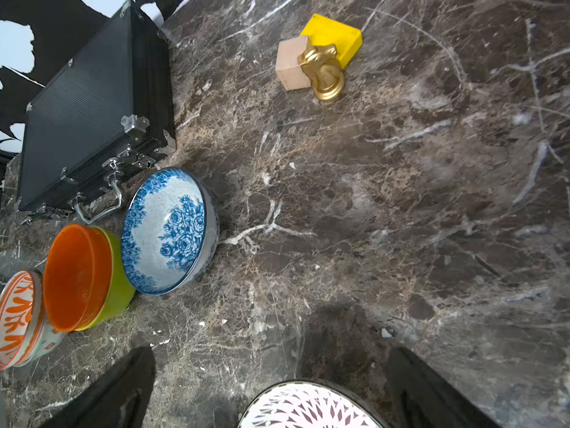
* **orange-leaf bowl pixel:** column 12, row 320
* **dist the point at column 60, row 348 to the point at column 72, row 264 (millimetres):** 170
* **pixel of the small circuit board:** not in frame
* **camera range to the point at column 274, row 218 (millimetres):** 239
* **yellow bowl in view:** Y
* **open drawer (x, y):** not in frame
